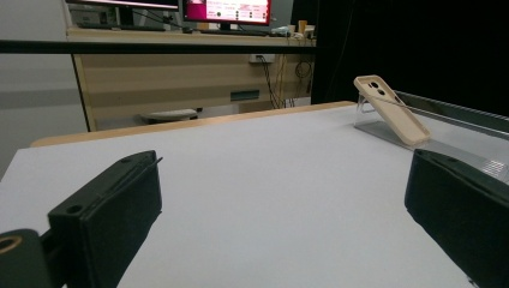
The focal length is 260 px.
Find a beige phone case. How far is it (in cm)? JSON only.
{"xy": [391, 109], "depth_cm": 49.1}
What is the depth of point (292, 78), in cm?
184.1
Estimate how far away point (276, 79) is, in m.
1.78
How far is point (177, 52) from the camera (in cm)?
109.7
